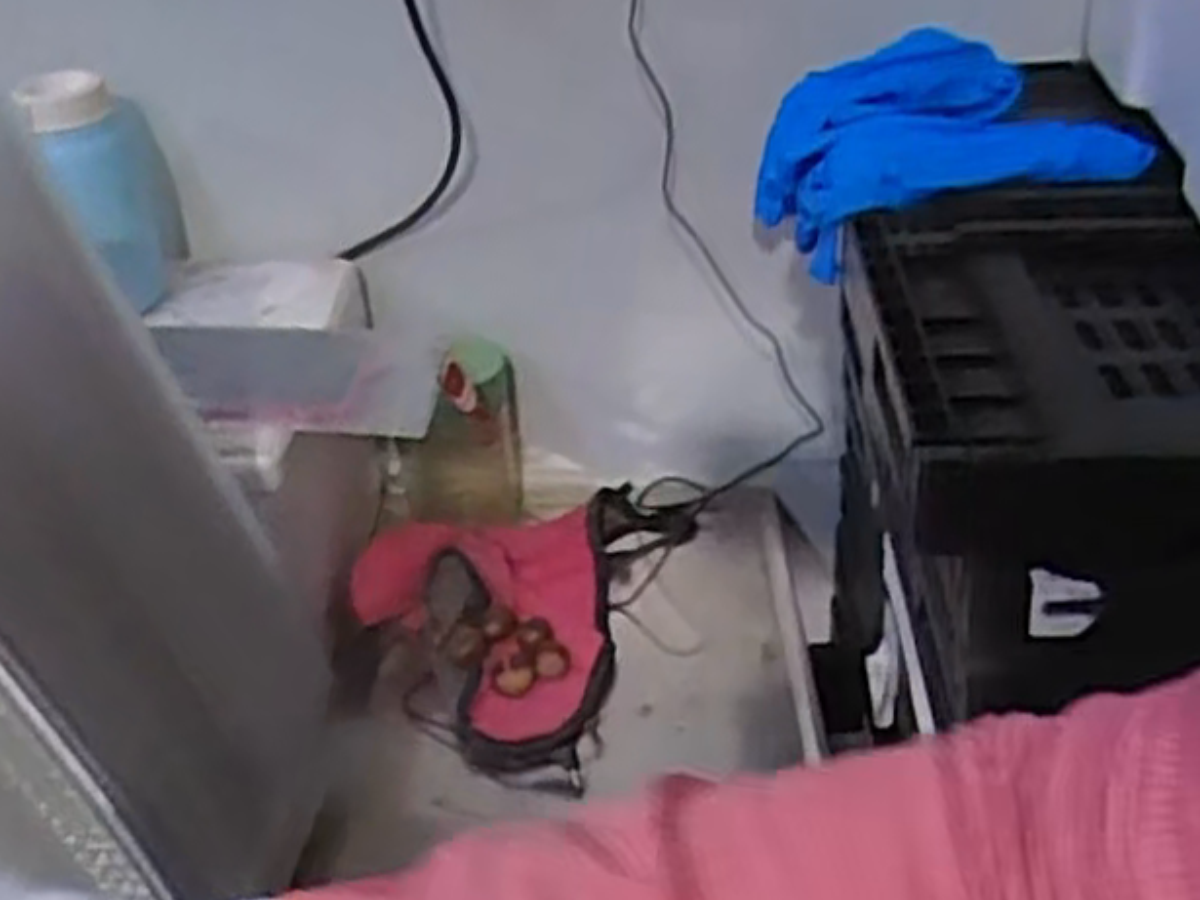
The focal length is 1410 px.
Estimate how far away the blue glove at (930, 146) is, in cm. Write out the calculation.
Edges: (797, 251), (1140, 133)
True size ≈ 18.7 cm
Apparent size = √((1140 - 797)² + (251 - 133)²) = 363 px
Distance = focal length × true size / apparent size = 1410 × 18.7 / 363 = 72.6 cm
